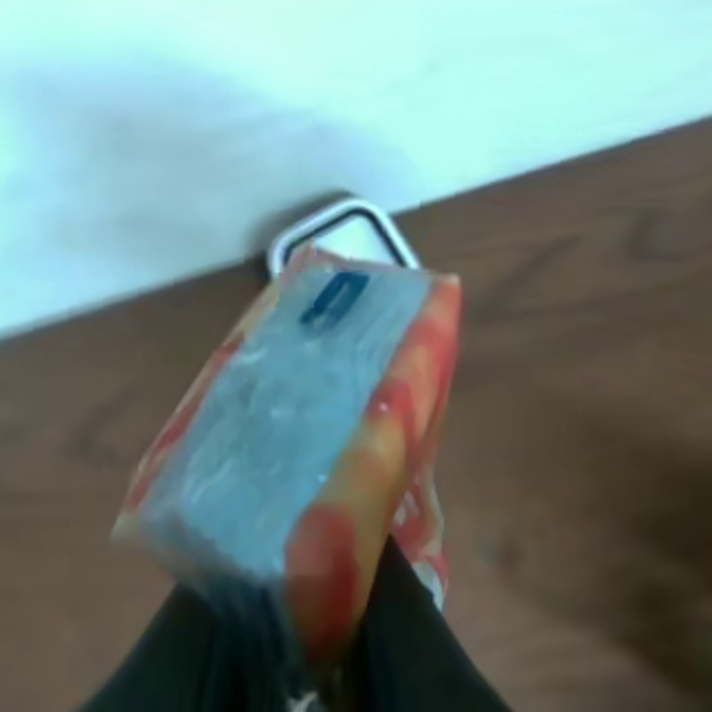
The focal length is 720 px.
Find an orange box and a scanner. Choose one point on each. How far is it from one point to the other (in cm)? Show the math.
Orange box: pixel (302, 438), depth ≈ 7.7 cm
Scanner: pixel (343, 231), depth ≈ 47.0 cm
Difference in the image plane ≈ 7.8 cm
Depth difference = 47.0 - 7.7 = 39.3 cm
Straight-line distance = sqrt(difference in the image plane^2 + depth difference^2) = sqrt(7.8^2 + 39.3^2) = 40.1 cm
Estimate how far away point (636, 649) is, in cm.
42.8
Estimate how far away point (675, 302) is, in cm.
53.1
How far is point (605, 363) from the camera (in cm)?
51.2
